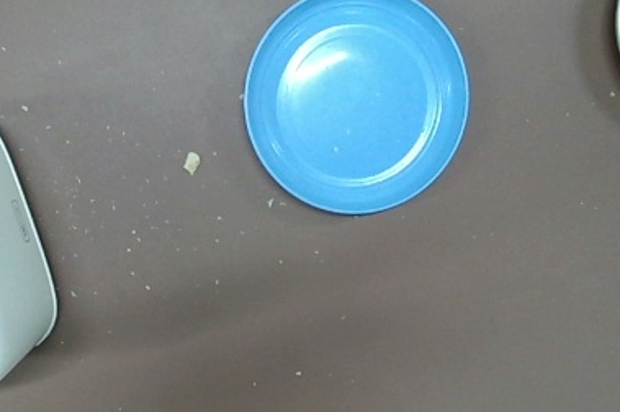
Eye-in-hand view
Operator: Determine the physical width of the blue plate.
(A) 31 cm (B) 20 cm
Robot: (B)
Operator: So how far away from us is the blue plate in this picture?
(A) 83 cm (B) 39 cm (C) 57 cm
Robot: (C)
